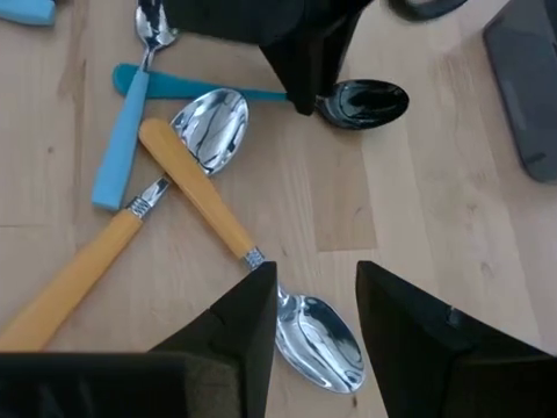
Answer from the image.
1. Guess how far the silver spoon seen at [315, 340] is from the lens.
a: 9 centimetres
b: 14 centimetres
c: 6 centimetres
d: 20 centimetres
d: 20 centimetres
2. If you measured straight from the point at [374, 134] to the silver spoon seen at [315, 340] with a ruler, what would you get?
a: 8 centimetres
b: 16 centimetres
b: 16 centimetres
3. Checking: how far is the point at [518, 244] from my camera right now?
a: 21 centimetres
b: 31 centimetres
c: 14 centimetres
b: 31 centimetres
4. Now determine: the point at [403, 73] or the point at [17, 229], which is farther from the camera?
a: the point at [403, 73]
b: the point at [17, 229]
a: the point at [403, 73]
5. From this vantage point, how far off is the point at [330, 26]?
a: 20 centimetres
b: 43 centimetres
a: 20 centimetres
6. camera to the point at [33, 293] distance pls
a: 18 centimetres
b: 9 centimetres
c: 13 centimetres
a: 18 centimetres
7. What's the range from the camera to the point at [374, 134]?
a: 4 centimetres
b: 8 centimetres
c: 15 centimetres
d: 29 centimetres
d: 29 centimetres
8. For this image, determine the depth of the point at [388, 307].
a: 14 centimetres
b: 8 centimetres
b: 8 centimetres
